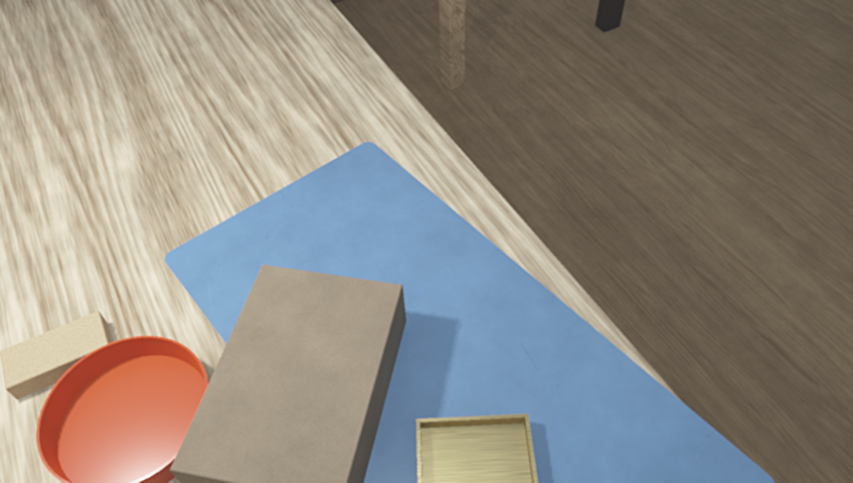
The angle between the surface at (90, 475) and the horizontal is 0°.
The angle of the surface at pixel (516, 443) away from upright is 90°.
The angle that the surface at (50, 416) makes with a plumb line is 6°.
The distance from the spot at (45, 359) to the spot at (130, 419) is 9.5cm.
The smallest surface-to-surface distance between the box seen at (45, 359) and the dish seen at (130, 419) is 0.5cm.
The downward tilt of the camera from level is 50°.
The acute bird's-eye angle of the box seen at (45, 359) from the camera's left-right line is 28°.
